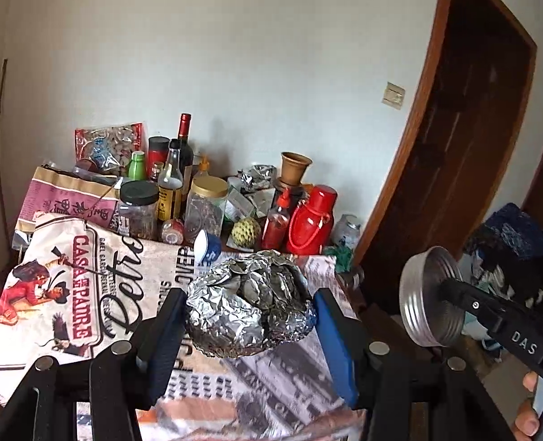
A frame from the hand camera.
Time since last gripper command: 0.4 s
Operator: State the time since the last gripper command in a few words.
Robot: 0.4 s
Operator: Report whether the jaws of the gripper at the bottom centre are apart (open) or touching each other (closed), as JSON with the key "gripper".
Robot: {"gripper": "open"}
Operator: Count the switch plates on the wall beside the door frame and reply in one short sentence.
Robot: There is one switch plate on the wall.
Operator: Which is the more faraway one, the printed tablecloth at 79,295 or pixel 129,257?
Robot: pixel 129,257
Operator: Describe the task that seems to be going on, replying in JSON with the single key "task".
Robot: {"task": "handling a crumpled silver foil object over a cluttered table"}
